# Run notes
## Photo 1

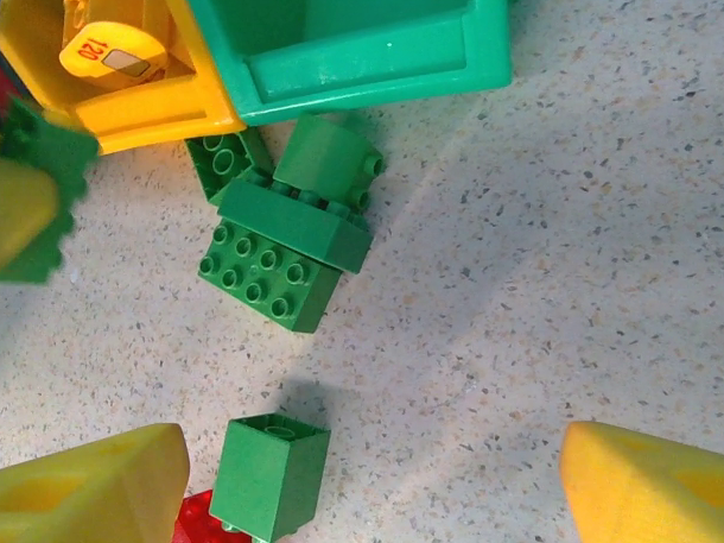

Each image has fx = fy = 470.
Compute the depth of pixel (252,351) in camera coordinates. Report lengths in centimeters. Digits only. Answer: 22.9
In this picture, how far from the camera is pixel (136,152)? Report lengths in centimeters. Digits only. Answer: 29.4
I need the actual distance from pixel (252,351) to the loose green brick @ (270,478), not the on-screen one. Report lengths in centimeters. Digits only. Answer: 6.8
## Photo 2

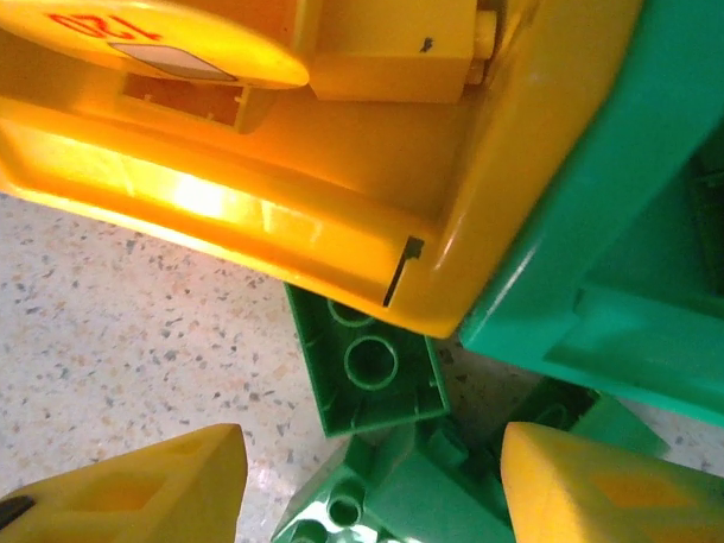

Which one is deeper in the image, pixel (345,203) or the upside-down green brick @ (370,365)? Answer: upside-down green brick @ (370,365)
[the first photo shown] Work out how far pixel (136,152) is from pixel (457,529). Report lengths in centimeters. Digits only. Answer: 27.6
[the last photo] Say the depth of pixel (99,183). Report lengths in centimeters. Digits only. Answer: 10.2
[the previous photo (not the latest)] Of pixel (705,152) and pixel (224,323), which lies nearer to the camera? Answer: pixel (705,152)
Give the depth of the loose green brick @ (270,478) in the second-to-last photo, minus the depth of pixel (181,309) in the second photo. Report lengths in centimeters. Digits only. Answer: 3.5
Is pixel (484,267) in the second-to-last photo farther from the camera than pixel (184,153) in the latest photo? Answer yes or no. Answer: yes
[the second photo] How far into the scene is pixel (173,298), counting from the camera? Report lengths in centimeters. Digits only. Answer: 14.2
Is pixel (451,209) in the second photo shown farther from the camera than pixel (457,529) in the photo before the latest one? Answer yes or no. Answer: no
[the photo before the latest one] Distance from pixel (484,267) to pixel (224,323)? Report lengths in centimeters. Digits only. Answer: 13.4
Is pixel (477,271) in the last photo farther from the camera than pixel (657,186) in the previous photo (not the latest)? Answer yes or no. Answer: no
